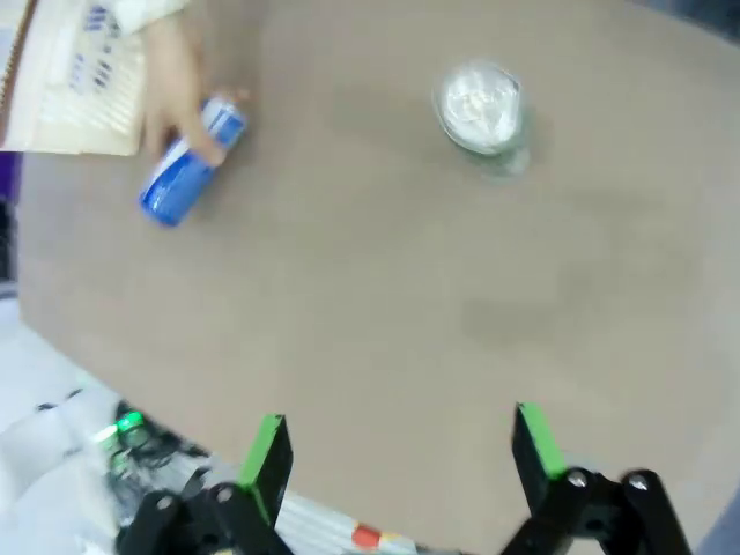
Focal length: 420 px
The picture puts the point at <335, 534> at a depth of 60.8 cm.
Of the point at <303, 517> and the point at <539, 245>, the lower depth value goes to the point at <539, 245>.
From the camera's viewpoint, the farther of the point at <504, 341> and the point at <194, 526> is the point at <504, 341>.
The depth at the point at <659, 444> is 32.1 cm.
The point at <384, 272> appears at a camera distance of 38.6 cm.
From the point at <335, 534> to the point at <504, 341> it is 47.5 cm.
